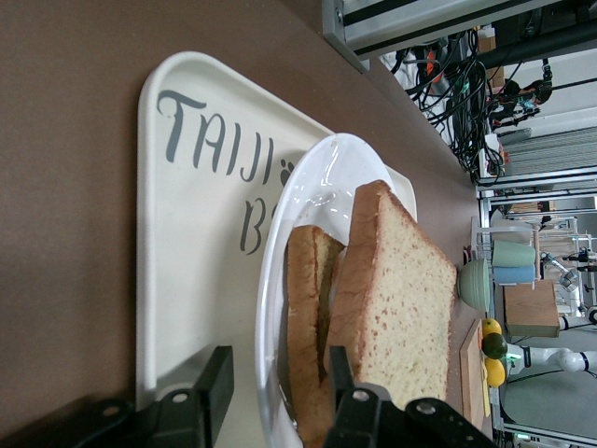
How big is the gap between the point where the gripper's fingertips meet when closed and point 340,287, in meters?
0.049

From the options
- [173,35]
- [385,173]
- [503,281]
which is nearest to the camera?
[173,35]

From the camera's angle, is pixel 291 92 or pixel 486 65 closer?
pixel 291 92

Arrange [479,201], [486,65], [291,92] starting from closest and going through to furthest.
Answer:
[291,92] < [486,65] < [479,201]

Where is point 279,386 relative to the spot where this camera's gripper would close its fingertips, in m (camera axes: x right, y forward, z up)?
(0.000, 0.005, -0.012)

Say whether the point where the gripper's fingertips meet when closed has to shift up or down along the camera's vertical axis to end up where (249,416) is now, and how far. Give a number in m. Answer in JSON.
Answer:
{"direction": "down", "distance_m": 0.033}

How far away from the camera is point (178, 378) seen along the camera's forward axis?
0.148m

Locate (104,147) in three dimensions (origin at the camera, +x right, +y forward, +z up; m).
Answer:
(-0.070, 0.128, 0.029)

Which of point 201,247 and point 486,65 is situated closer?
point 201,247

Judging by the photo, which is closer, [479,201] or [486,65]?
[486,65]

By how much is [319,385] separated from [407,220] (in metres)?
0.109

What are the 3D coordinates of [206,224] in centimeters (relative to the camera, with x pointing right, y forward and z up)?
(-4.4, 16.6, 0.2)

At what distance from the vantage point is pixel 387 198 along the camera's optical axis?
0.679ft

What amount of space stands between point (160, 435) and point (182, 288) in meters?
0.067

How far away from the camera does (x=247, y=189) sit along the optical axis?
192mm

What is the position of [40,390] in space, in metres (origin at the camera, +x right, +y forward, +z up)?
(-0.077, 0.106, -0.048)

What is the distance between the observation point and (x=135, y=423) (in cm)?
10.9

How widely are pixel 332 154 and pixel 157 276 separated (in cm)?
12.0

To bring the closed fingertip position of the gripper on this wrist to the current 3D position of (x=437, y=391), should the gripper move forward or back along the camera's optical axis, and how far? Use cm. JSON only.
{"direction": "forward", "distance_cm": 5.7}

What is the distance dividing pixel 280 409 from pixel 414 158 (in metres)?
0.444

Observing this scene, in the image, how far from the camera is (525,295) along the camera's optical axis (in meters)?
2.664

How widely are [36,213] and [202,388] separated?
77 mm

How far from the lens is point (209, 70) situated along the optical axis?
0.162m

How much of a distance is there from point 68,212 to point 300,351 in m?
0.119

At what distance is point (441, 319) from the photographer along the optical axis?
0.240 metres

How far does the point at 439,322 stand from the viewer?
0.239m

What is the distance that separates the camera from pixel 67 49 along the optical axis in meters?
0.119
